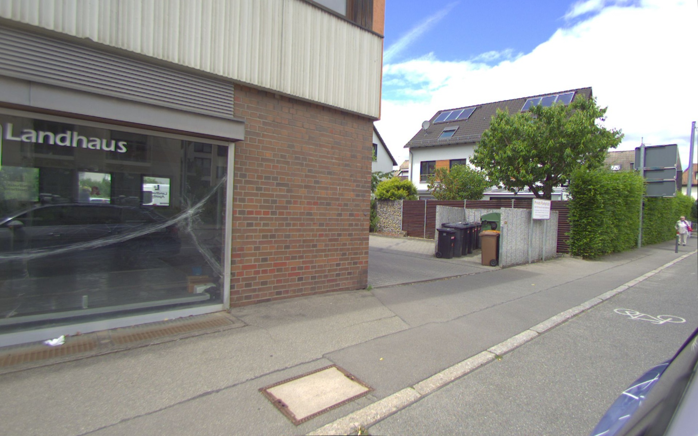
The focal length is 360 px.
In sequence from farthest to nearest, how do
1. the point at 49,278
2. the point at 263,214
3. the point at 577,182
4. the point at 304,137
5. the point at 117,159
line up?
the point at 117,159, the point at 577,182, the point at 49,278, the point at 304,137, the point at 263,214

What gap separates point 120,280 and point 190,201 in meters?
2.61

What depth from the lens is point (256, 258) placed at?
5181 mm

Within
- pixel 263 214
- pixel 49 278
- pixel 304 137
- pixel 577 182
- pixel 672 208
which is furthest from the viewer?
pixel 672 208

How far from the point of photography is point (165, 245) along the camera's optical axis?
11379 mm

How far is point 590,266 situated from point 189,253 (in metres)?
11.5

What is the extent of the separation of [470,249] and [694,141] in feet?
98.4

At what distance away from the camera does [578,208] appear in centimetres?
1229

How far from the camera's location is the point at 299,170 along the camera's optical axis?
5609 millimetres

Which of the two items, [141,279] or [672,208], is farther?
[672,208]

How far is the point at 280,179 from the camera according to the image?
541cm

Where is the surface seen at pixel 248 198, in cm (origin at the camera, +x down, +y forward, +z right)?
(-20, 509, -135)

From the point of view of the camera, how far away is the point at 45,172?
11932 mm

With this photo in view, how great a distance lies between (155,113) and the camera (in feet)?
13.1

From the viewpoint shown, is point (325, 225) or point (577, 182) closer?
point (325, 225)

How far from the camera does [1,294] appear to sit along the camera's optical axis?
16.4ft

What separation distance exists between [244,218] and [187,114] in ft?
4.99

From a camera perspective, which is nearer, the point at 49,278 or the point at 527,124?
the point at 49,278

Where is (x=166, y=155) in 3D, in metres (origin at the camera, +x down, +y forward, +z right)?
(-2.21, 14.22, -7.02)

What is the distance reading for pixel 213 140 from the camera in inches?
188

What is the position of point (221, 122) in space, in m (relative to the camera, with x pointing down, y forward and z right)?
(-1.09, 4.45, -1.51)

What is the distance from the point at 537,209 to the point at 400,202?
8.60 meters

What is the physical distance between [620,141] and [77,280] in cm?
1711
